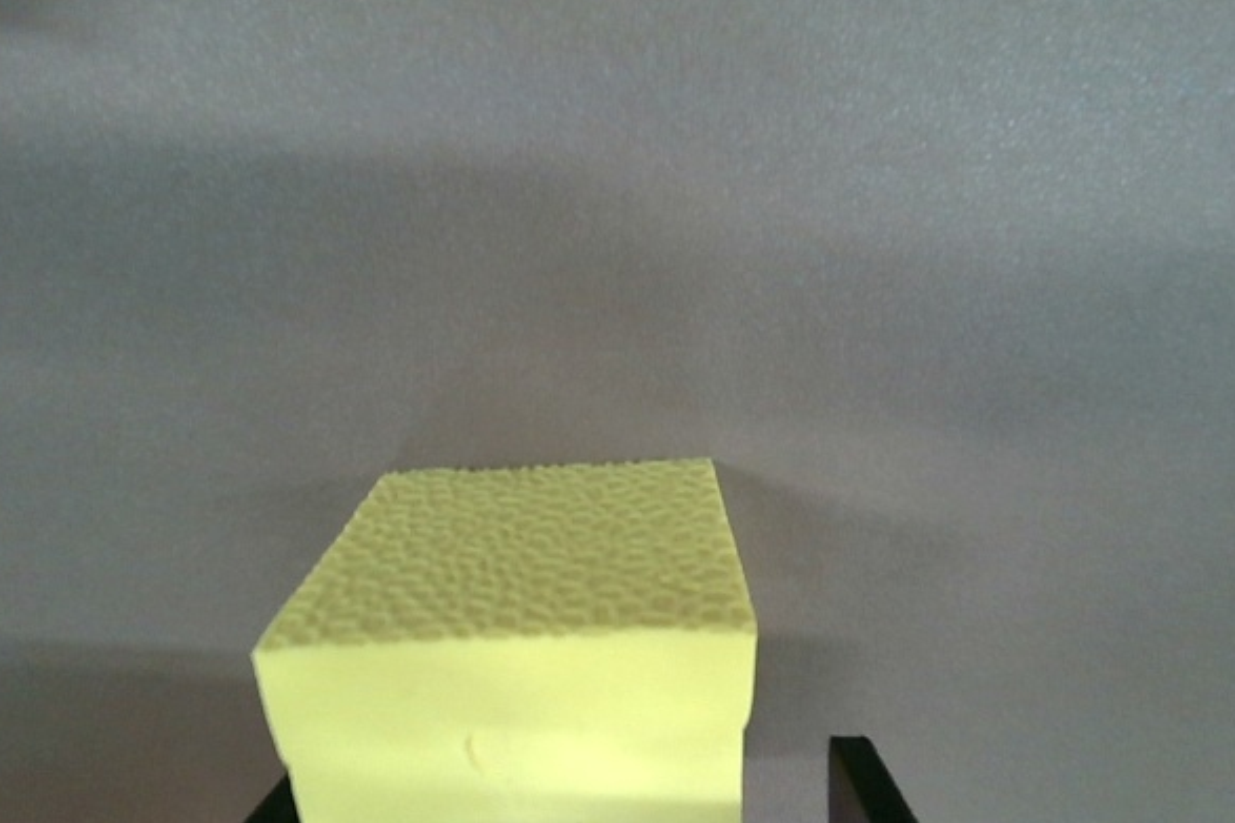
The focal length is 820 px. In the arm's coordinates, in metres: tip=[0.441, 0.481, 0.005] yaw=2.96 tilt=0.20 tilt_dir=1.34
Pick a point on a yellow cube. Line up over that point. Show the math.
Yellow cube: at (520, 689)
Going straight down, the gripper lands at: (595, 731)
Offset right in the picture ≈ -0.003 m
Offset up in the picture ≈ 0.051 m
Picture right, in the arm's axes = (cos(yaw), sin(yaw)) = (cos(2.96), sin(2.96)) = (-0.984, 0.181)
Picture up, in the arm's axes = (-sin(yaw), cos(yaw)) = (-0.181, -0.984)
Move = offset right × picture right + offset up × picture up = -0.003 × (-0.984, 0.181) + 0.051 × (-0.181, -0.984) = (-0.006, -0.051) m
Target = tip + move = (0.441, 0.481) + (-0.006, -0.051) = (0.435, 0.430) m
Distance to move = √((-0.006)² + (-0.051)²) = 0.051 m
Lined up before the move (within 0.02 m)? 0.051 ≥ 0.02, so no
